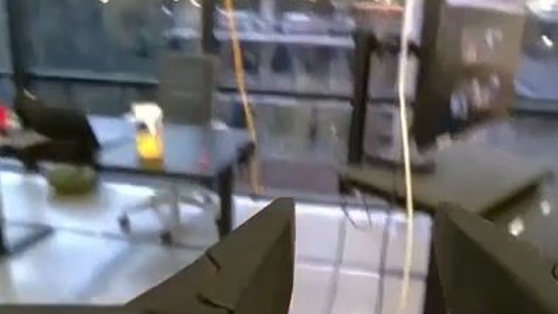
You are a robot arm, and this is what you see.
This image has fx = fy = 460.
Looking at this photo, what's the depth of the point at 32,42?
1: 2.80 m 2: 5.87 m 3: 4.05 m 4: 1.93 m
1

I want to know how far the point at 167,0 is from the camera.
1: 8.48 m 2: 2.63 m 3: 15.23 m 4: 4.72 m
2

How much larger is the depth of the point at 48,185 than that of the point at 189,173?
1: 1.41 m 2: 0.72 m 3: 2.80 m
1

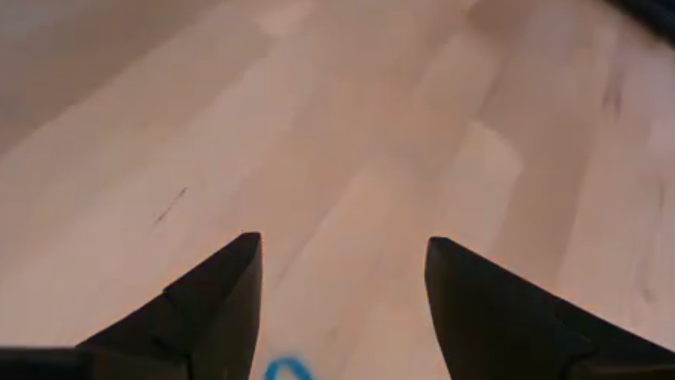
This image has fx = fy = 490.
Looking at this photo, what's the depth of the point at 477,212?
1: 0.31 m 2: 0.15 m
1

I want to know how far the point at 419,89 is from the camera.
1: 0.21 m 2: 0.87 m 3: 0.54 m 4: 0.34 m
4

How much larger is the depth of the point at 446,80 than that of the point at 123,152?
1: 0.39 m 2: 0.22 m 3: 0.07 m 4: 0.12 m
4

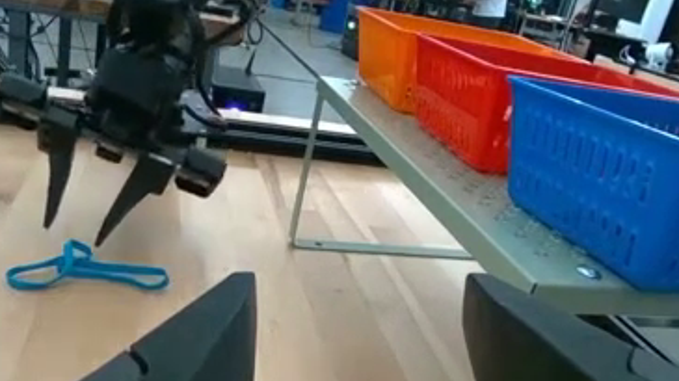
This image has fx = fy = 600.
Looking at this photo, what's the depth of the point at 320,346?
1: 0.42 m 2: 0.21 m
1

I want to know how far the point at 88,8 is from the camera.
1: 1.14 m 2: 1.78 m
2

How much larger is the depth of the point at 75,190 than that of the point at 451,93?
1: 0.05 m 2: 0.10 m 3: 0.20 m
3

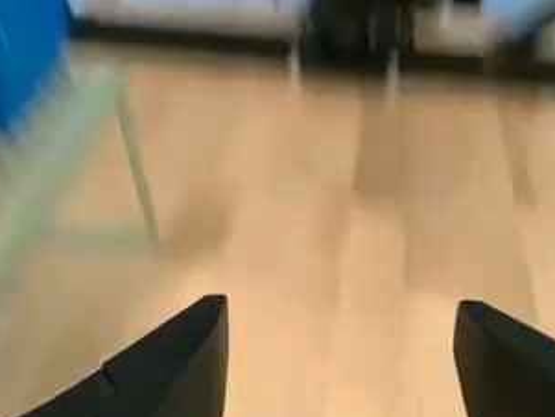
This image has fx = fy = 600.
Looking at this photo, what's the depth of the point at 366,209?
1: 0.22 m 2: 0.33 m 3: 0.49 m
3

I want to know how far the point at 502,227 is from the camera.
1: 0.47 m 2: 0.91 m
1

